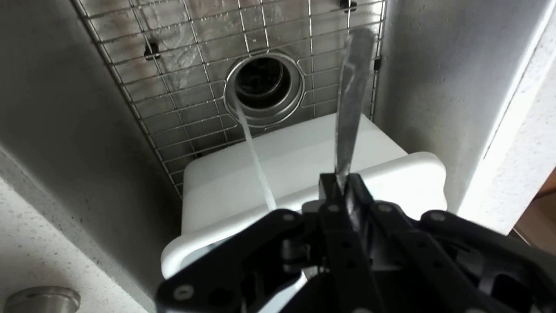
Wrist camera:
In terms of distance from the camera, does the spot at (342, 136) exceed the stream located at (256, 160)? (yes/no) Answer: no
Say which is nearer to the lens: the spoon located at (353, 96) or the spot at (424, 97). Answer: the spoon located at (353, 96)
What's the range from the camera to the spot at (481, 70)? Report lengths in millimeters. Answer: 322 millimeters
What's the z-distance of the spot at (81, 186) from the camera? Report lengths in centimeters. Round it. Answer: 28 centimeters
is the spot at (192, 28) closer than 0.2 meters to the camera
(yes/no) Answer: no
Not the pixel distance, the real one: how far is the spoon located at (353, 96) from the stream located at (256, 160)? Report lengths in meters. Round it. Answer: 0.30 meters
